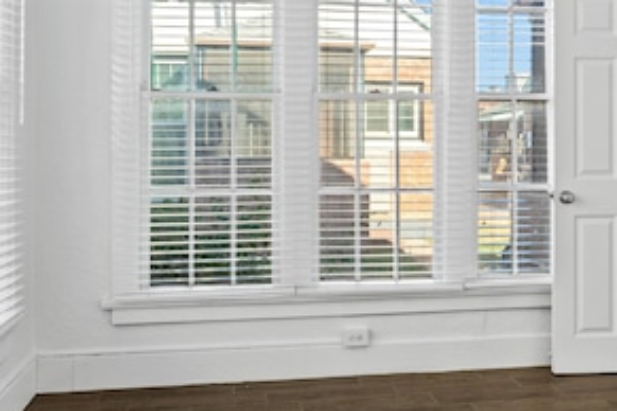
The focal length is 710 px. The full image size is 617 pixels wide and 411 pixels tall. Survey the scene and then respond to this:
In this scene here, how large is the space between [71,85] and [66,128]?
21cm

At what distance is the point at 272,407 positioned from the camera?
11.1ft

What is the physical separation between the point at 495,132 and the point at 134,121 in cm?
190

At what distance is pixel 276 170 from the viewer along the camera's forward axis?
3673 mm

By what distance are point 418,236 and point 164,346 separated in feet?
4.66

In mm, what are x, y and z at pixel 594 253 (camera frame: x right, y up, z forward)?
(1504, -245, 3730)

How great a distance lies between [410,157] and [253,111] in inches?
34.0

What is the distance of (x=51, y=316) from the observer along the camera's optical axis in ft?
11.9

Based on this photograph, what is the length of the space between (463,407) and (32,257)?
2174 mm

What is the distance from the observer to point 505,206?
3866 mm

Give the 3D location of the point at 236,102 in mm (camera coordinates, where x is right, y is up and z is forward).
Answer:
(-366, 531, 3634)

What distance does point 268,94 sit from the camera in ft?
11.9

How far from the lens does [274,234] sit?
3.69 m

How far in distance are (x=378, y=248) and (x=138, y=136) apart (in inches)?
53.5

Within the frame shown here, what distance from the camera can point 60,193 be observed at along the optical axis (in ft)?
11.8

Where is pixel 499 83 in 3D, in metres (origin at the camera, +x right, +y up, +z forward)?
(1.04, 0.66, 3.80)

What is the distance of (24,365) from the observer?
3455 mm

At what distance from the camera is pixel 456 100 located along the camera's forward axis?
12.3ft
